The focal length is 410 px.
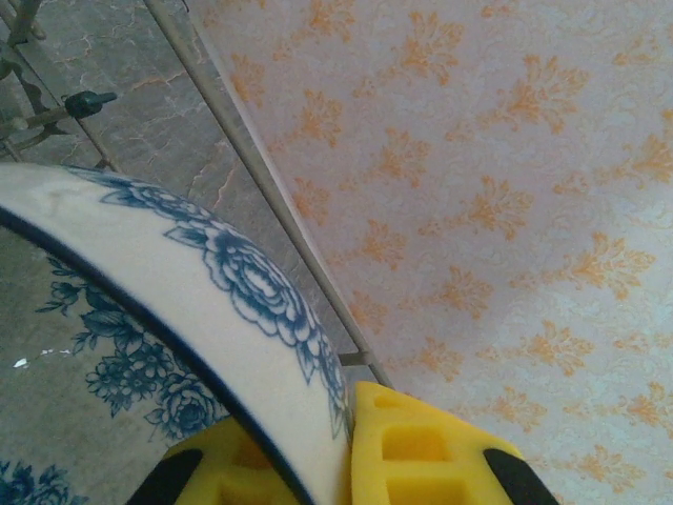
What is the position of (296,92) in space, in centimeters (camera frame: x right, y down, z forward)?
(-4.4, -15.5, 40.4)

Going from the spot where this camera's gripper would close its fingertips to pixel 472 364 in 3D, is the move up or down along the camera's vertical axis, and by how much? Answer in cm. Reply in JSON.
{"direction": "down", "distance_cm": 8.6}

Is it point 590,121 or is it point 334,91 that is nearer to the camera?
point 590,121

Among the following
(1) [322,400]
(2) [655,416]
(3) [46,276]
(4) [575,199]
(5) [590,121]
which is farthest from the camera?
(2) [655,416]

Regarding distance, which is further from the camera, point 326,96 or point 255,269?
point 326,96

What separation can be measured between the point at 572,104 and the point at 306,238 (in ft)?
0.94

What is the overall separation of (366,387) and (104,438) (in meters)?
0.08

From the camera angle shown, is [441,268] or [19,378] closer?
[19,378]

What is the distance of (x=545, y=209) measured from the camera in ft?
1.08

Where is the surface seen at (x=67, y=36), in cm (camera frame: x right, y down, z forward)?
(-18.4, -14.3, 27.4)

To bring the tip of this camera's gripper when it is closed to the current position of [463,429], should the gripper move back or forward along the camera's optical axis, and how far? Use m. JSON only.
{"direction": "back", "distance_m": 0.024}

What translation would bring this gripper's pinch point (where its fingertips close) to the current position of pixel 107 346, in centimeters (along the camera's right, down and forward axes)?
(-6.7, -0.7, 2.3)

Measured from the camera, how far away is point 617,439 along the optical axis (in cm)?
37.9

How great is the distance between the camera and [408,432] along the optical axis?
2.79 inches

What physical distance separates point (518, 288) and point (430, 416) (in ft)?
1.08

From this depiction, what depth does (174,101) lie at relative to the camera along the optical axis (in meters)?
0.32

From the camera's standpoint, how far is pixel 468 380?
0.44 meters

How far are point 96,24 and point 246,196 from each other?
0.528 feet

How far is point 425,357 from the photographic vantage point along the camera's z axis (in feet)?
1.51

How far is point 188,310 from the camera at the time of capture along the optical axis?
5.2 cm

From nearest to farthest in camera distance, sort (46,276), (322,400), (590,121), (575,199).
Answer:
(322,400) < (46,276) < (590,121) < (575,199)

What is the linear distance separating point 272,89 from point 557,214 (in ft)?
0.96

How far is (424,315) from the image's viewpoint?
437 millimetres

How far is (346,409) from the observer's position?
7.1 centimetres

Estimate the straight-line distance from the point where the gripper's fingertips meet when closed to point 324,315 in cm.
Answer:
29.6

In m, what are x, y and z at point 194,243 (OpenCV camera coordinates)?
(-0.022, -0.001, 0.061)

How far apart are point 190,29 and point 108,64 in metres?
0.09
